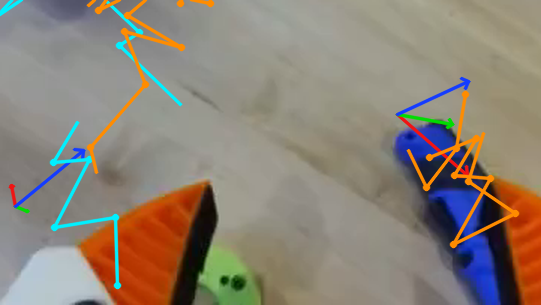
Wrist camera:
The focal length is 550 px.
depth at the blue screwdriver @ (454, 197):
36.2 centimeters.
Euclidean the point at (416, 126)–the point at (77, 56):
25.9 centimeters.
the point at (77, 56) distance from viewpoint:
42.0 centimeters.
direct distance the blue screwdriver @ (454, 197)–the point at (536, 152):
10.9 centimeters.
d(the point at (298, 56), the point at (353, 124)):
7.0 centimeters.
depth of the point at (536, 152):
41.9 centimeters.
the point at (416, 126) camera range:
42.0 centimeters.
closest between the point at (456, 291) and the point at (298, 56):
The point at (456, 291).
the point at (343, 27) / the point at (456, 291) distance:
22.5 centimeters.
